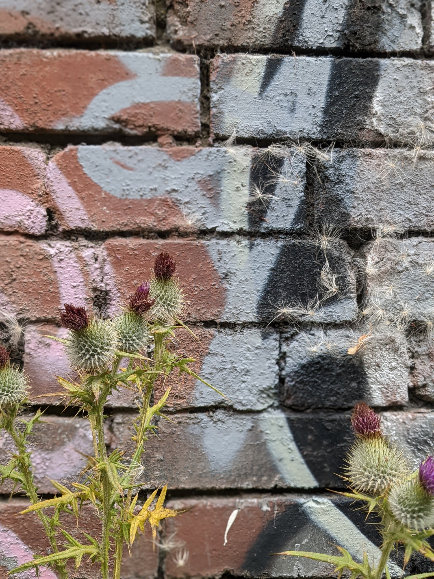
The segment joining the spiny thistle head at 374,465 and the thistle flower bud at 165,290 has a length of 183 mm.
In camera coordinates, the thistle flower bud at 165,290 has a depth of 407 mm.
Measured along its longest side, the thistle flower bud at 165,290 is about 48 mm.
Judging from the image, the rough textured brick at 174,188 is about 214 mm long.
The span of the spiny thistle head at 374,465 from edge to edge is 40 mm.
Between the rough textured brick at 174,188 and the spiny thistle head at 374,465, the one closer to the camera is the spiny thistle head.
